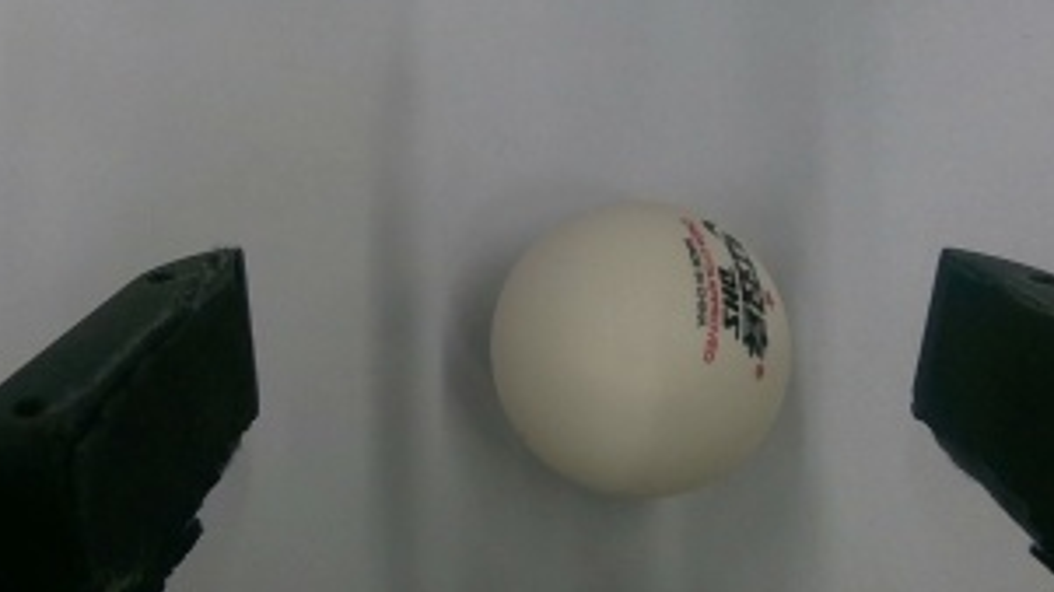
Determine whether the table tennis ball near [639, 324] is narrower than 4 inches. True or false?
true
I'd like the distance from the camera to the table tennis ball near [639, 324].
0.091 meters
